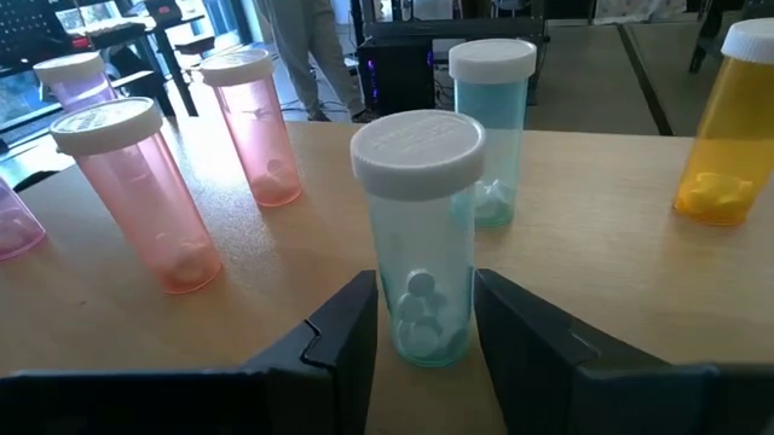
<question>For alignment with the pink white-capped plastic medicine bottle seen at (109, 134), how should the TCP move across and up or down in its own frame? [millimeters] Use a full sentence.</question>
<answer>The alignment correction needed for the pink white-capped plastic medicine bottle seen at (109, 134) in the end effector's frame is 84 millimeters to the left and 41 millimeters up.</answer>
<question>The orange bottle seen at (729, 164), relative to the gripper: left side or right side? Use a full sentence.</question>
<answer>Relative to my fingers, the orange bottle seen at (729, 164) is on my right.</answer>
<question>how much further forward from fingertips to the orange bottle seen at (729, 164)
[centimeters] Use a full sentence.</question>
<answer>In the gripper's forward direction, the gap from the tips to the orange bottle seen at (729, 164) measures 3.1 centimeters.</answer>
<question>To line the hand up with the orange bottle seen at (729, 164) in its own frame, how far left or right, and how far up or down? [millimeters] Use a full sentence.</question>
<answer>To line the gripper up with the orange bottle seen at (729, 164) in its own frame, it should move 100 millimeters to the right and 27 millimeters up.</answer>
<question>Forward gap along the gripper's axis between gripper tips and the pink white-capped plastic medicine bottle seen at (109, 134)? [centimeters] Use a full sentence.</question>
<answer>The forward offset of the pink white-capped plastic medicine bottle seen at (109, 134) from the gripper's fingertips along the gripper's axis is 0.5 centimeters.</answer>
